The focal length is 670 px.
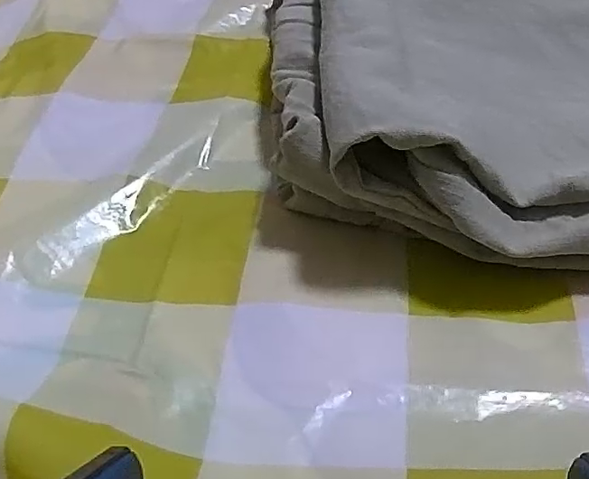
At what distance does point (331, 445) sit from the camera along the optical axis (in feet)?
0.584

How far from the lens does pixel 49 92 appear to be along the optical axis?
1.005ft

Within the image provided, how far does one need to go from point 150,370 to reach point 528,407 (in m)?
0.113

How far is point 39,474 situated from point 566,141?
0.204 meters

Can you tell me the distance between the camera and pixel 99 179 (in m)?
0.261

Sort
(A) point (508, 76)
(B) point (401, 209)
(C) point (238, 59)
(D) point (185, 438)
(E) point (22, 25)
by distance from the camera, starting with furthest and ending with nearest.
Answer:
(E) point (22, 25) > (C) point (238, 59) > (A) point (508, 76) > (B) point (401, 209) > (D) point (185, 438)

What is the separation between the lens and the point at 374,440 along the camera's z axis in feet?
0.582

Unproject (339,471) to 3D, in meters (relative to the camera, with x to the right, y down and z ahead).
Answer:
(0.011, 0.061, 0.172)

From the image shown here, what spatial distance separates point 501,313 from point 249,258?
0.283ft

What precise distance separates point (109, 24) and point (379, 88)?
19.9 cm

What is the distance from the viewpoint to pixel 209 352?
0.668ft

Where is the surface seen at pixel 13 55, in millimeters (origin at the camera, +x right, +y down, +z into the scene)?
(-154, -102, 337)

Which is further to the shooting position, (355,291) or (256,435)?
(355,291)

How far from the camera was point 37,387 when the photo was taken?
7.57 inches

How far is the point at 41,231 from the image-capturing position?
0.797 feet

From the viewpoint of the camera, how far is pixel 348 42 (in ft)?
0.791

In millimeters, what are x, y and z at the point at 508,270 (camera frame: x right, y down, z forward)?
(71, 10, 218)

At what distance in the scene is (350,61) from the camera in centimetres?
22.9

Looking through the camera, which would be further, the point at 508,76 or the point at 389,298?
the point at 508,76

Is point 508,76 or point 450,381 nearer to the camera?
point 450,381

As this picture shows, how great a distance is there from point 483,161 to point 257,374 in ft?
0.309

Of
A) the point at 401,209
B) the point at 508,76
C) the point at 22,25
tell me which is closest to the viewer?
the point at 401,209
